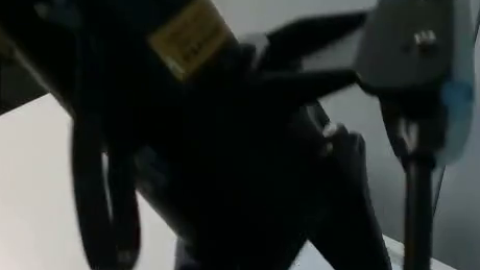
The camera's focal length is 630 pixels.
### Check whether the yellow label at <185, 34> measures more than 40 mm from side to side.
No.

### What depth does the camera see the yellow label at <185, 34> at?
169 mm.

